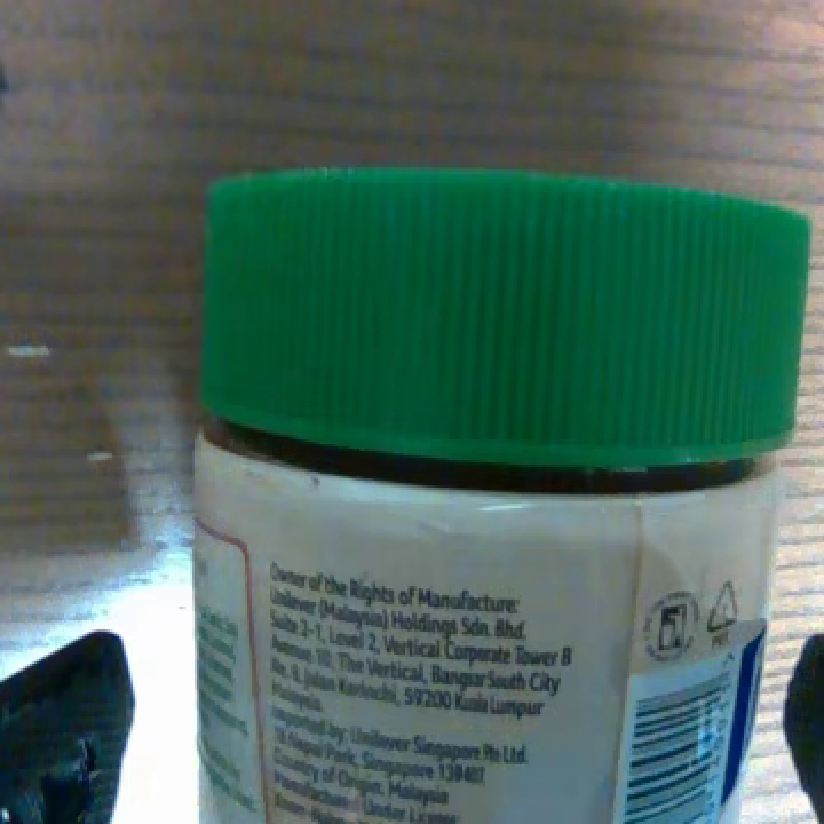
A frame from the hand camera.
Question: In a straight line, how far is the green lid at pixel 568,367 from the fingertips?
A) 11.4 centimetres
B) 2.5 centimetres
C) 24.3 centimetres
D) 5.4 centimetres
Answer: D) 5.4 centimetres

